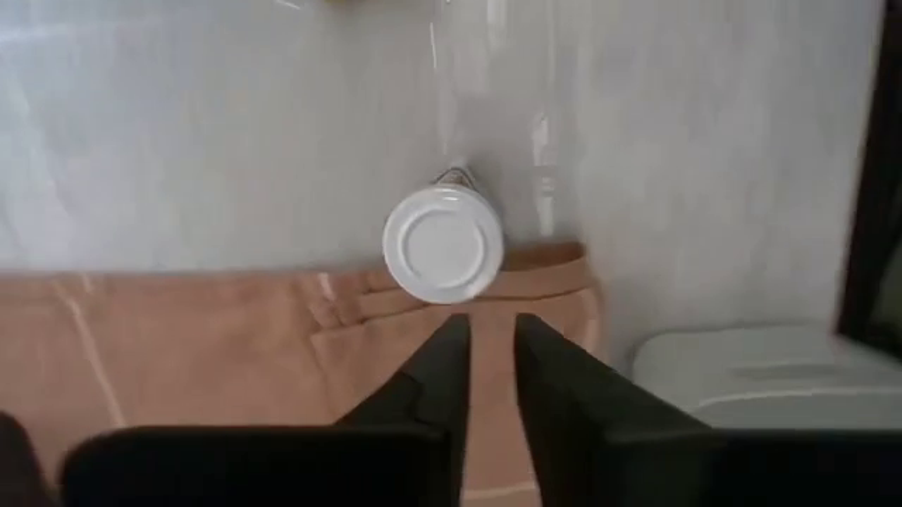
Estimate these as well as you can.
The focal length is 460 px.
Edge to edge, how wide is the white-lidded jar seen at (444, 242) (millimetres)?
Approximately 45 millimetres
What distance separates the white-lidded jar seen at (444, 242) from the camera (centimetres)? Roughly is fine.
Approximately 17 centimetres
